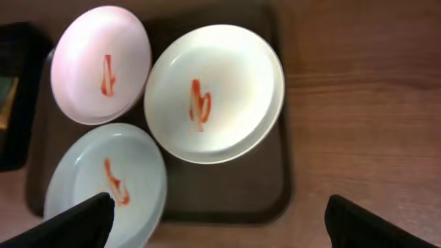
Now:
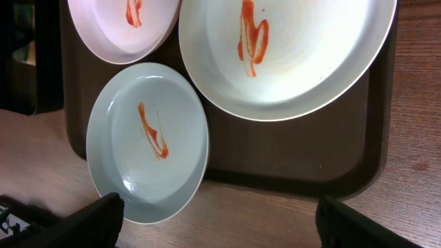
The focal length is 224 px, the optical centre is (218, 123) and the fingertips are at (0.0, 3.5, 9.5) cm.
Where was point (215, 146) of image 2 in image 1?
[172, 192]
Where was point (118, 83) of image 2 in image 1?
[87, 141]
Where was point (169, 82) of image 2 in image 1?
[135, 139]
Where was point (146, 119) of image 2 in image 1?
[111, 171]
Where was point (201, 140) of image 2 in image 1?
[159, 187]
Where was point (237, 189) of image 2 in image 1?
[189, 225]
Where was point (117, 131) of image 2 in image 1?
[81, 182]
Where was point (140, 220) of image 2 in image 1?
out of view
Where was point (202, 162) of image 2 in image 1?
[159, 206]
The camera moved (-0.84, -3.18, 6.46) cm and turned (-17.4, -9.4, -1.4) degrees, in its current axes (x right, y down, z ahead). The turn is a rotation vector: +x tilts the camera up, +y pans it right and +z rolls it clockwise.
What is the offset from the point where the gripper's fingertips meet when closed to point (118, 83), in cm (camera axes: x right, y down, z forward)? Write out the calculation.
Same point in image 1: (87, 141)
Lens distortion: small
With the camera's turn undone = (87, 141) rotated by (17.4, 9.4, 1.4) degrees = (131, 71)
Shift in x = 131 - 118 = 13 px
Pixels from centre = 131 - 218 = -87 px
Depth = (focal length * move right - pixels from centre * move ahead) / shift = (224 * (-0.84) - (-87) * 6.46) / 13 = (-188.16 - (-562.02)) / 13 = 373.86 / 13 = 28.8 cm
Right of the camera = (x - centre x) * depth / focal length = (118 - 218) * 28.8 / 224 = -12.9 cm
Down from the camera = (y - centre y) * depth / focal length = (83 - 123) * 28.8 / 224 = -5.1 cm
Offset = (right, down, depth) - fingertips = (-12.9, -5.1, 28.8) - (0.0, 3.5, 9.5) = (-12.9, -8.6, 19.3) cm
Between the fingers? no
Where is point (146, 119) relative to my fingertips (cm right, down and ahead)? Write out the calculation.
Same point in image 1: (111, 171)
Lens distortion: small
With the camera's turn undone = (111, 171) rotated by (17.4, 9.4, 1.4) degrees = (154, 99)
Shift in y = 99 - 119 = -20 px
Pixels from centre = 99 - 123 = -24 px
Depth = (focal length * move down - pixels from centre * move ahead) / shift = (224 * (-3.18) - (-24) * 6.46) / (-20) = (-712.32 - (-155.04)) / (-20) = -557.28 / (-20) = 27.9 cm
Right of the camera = (x - centre x) * depth / focal length = (146 - 218) * 27.9 / 224 = -9.0 cm
Down from the camera = (y - centre y) * depth / focal length = (119 - 123) * 27.9 / 224 = -0.5 cm
Offset = (right, down, depth) - fingertips = (-9.0, -0.5, 27.9) - (0.0, 3.5, 9.5) = (-9.0, -4.0, 18.4) cm
Between the fingers? no
